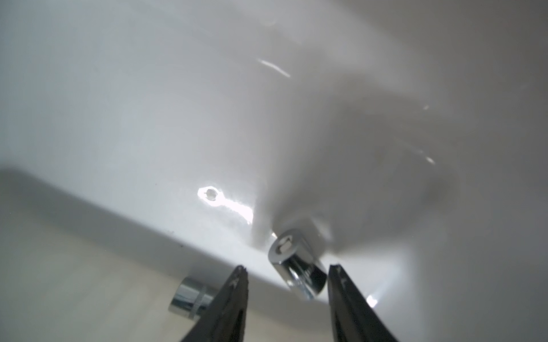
Is the gripper pointing at the short chrome socket at (296, 266) tightly enough, meaning within 2 centimetres?

yep

